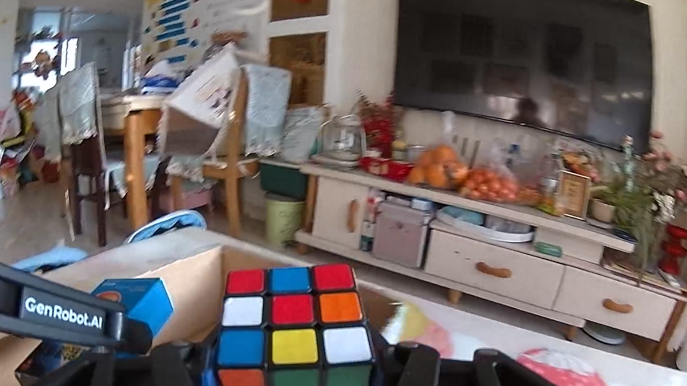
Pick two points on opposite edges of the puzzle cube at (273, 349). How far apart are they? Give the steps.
True span ≈ 4.4 cm
Edge pixels: (216, 353), (371, 343)
Span in pixels = √((371 - 216)² + (353 - 343)²) = 155 px
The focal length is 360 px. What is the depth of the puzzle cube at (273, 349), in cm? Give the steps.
Depth = focal length · true span / span in pixels = 360 · 4.4 / 155 = 10.2 cm
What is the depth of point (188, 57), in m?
2.148
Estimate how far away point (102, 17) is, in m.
3.066
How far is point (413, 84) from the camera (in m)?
1.387
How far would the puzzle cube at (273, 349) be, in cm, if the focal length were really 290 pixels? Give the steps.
Depth = focal length · true span / span in pixels = 290 · 4.4 / 155 = 8.2 cm
